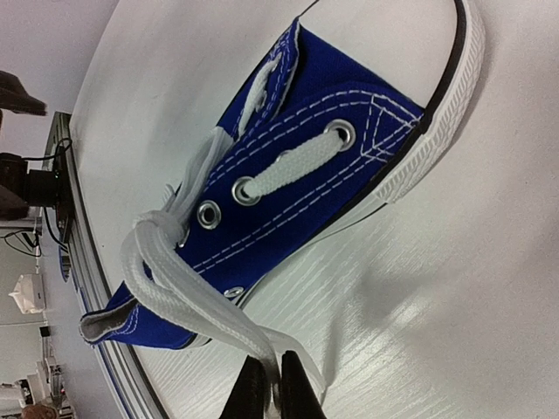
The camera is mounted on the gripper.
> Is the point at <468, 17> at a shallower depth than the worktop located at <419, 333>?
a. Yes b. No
a
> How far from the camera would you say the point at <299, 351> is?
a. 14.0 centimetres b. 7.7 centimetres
a
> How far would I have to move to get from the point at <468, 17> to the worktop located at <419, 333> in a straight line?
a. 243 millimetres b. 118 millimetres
b
